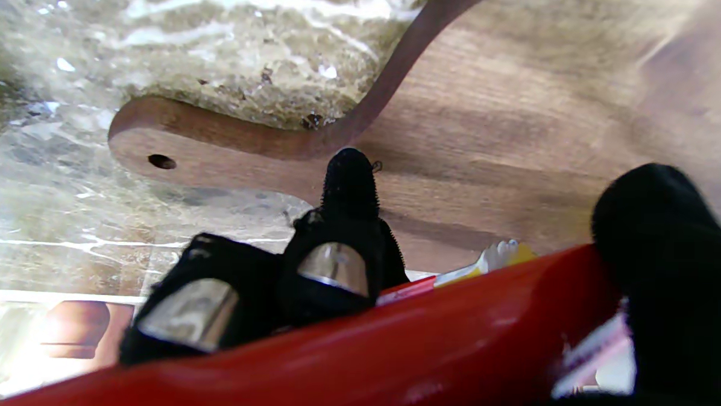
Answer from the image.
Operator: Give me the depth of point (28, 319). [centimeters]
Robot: 40.8 cm.
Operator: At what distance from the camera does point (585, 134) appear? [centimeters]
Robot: 11.8 cm.
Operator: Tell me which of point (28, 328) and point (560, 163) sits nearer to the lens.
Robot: Point (560, 163).
